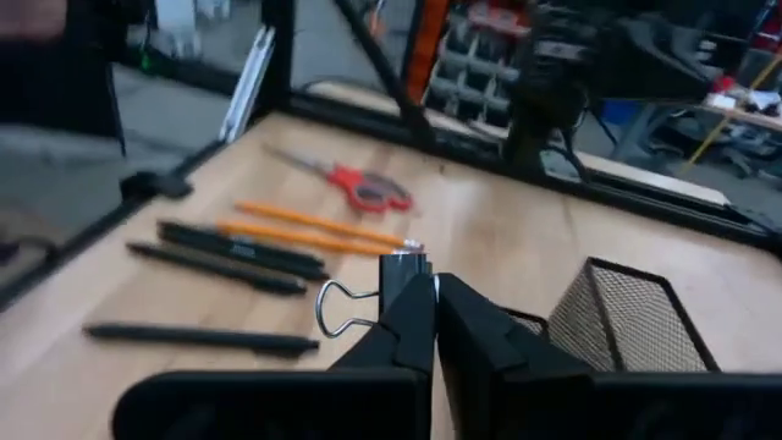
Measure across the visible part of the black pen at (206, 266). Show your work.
Actual span ≈ 14.0 cm
Edges: (130, 249), (306, 290)
Span in pixels = √((306 - 130)² + (290 - 249)²) = 181 px
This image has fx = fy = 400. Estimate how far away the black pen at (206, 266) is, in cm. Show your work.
Distance from the camera = focal length × actual span / span in pixels = 400 × 14.0 / 181 = 30.9 cm
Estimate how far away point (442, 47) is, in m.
1.975
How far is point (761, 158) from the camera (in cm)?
320.2
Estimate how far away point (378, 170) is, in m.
0.487
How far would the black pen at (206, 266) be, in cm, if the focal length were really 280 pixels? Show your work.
Distance from the camera = focal length × actual span / span in pixels = 280 × 14.0 / 181 = 21.7 cm
